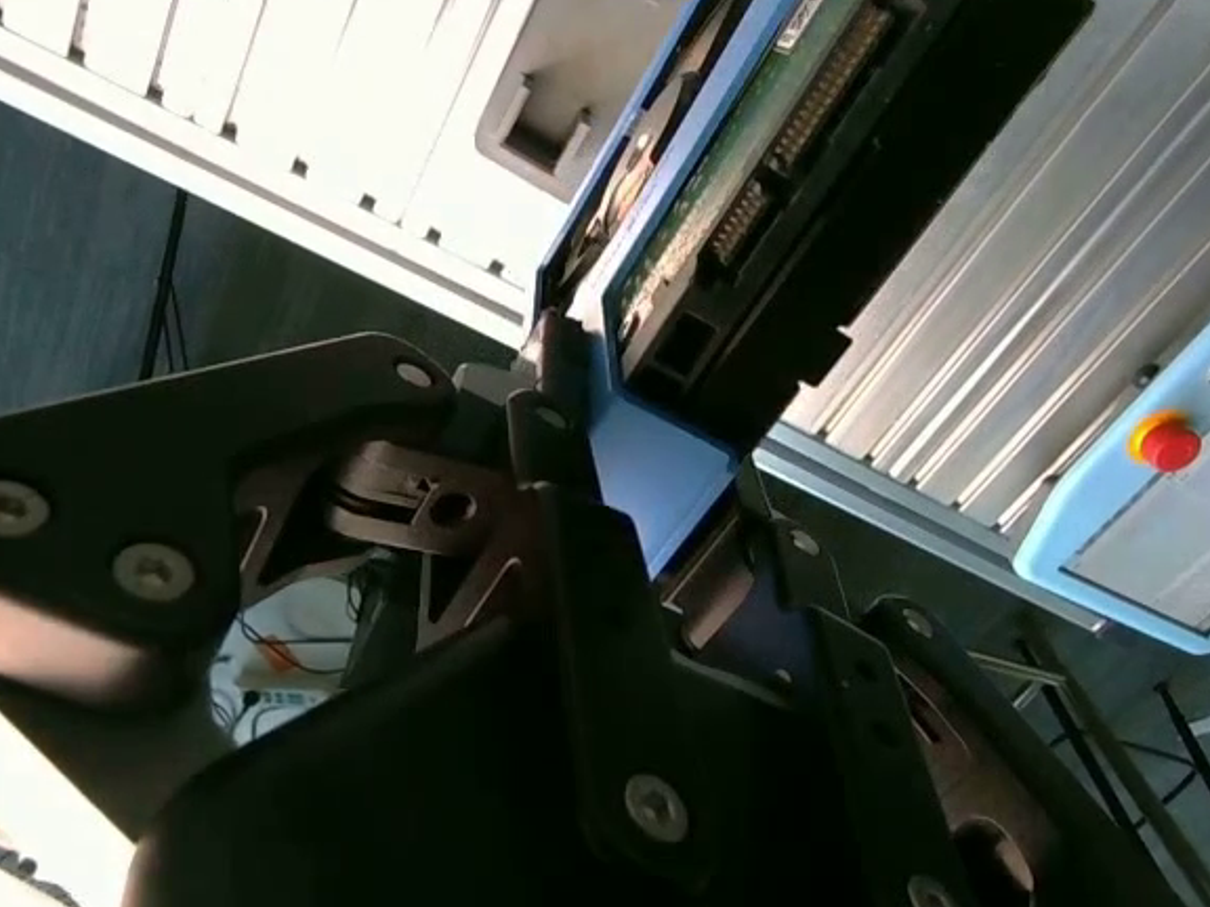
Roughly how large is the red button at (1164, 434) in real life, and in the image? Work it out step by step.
Real size ≈ 3.8 cm
Opposite edges: (1164, 410), (1164, 473)
Apparent size = 473 − 410 = 63 px
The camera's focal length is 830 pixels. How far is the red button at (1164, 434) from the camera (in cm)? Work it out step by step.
Distance = focal length × real size / apparent size = 830 × 3.8 / 63 = 50.1 cm
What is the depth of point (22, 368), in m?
1.334
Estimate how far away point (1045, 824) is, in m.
0.095
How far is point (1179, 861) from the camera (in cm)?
143.2
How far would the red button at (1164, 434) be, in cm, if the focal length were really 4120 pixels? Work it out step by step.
Distance = focal length × real size / apparent size = 4120 × 3.8 / 63 = 248.5 cm
